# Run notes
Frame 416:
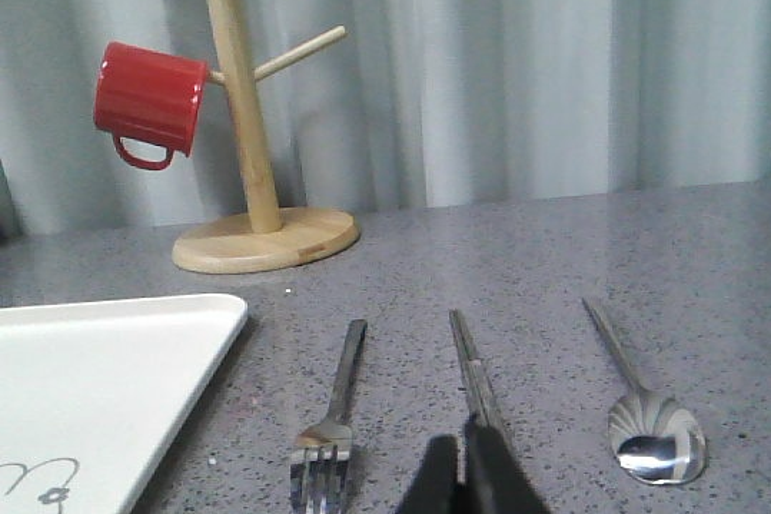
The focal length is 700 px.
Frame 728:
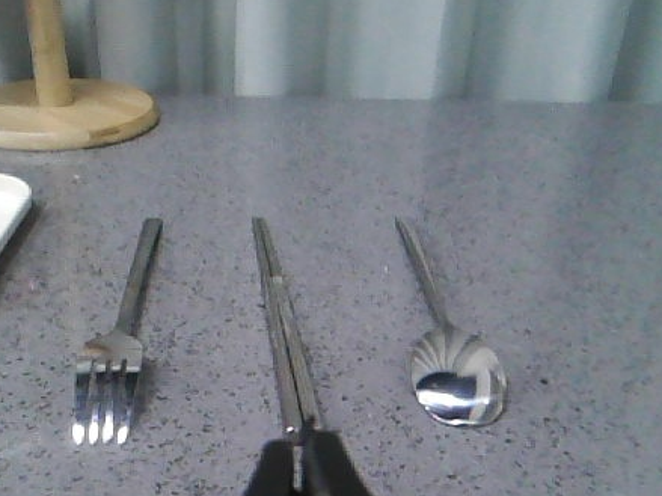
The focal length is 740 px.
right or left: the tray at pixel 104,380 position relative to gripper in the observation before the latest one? left
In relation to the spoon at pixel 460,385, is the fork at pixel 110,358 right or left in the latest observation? left
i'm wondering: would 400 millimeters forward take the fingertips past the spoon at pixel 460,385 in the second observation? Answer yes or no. yes
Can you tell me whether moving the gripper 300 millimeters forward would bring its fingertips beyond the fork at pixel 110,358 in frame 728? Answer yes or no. yes
